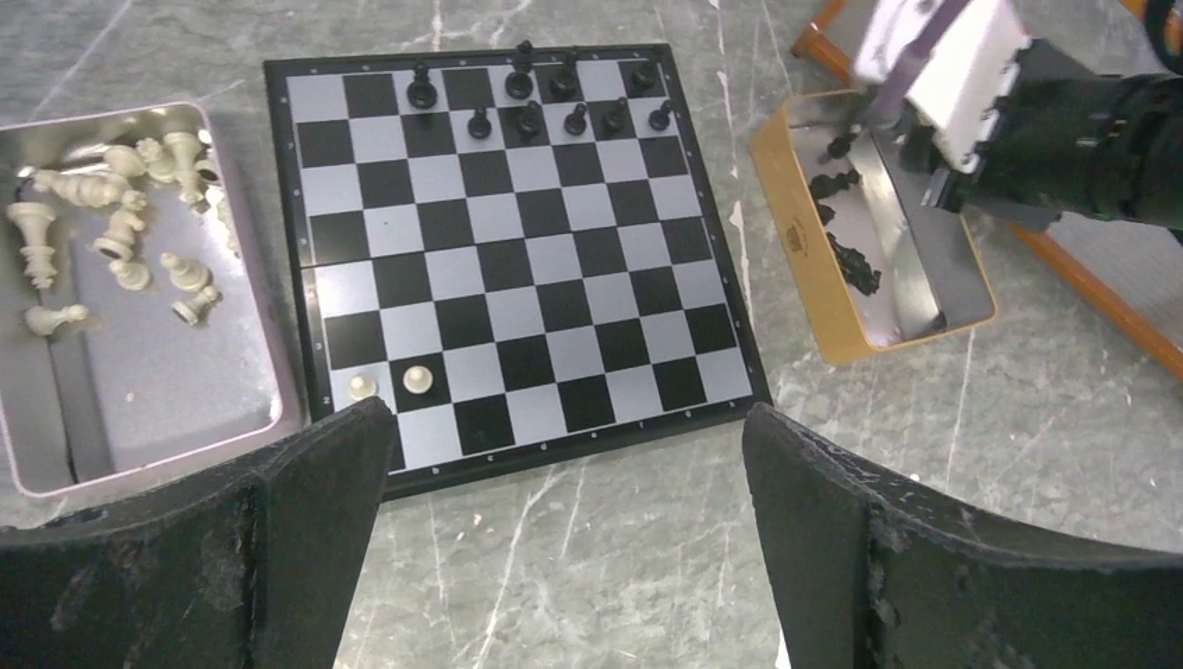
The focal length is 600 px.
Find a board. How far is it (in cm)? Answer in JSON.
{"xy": [516, 265], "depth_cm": 38.3}
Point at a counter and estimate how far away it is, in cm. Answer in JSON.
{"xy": [628, 586], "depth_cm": 36.8}
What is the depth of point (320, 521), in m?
0.110
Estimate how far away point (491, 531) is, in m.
0.358
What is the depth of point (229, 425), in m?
0.337
